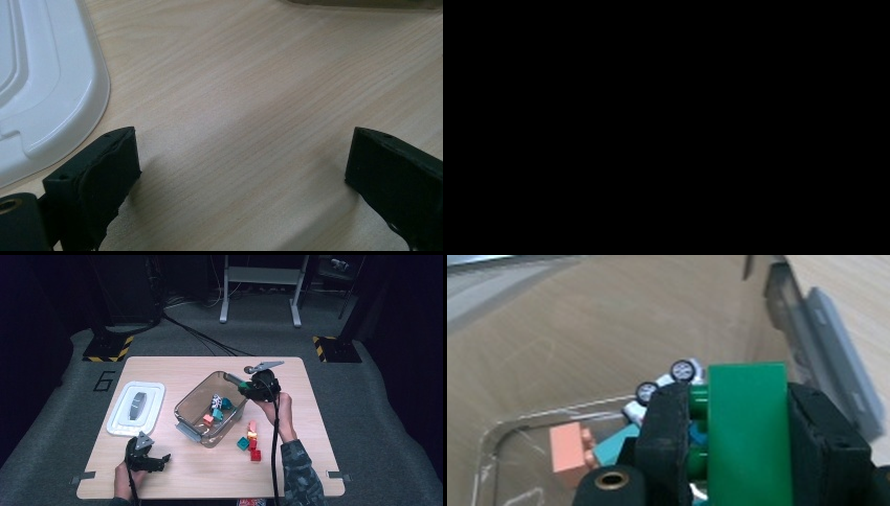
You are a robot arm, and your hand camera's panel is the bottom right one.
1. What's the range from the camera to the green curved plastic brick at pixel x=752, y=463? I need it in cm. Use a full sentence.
In this image, the depth of the green curved plastic brick at pixel x=752, y=463 is roughly 9 centimetres.
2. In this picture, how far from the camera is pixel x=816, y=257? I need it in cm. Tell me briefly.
The range from the camera to pixel x=816, y=257 is 39 centimetres.
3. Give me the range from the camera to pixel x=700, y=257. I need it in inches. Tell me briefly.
Pixel x=700, y=257 sits 9 inches from the camera.
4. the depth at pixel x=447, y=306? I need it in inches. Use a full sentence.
Seen from the camera, pixel x=447, y=306 lies at a depth of 9 inches.
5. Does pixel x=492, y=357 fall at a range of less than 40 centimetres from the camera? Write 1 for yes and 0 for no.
1
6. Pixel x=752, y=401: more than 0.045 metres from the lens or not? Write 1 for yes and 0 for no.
1
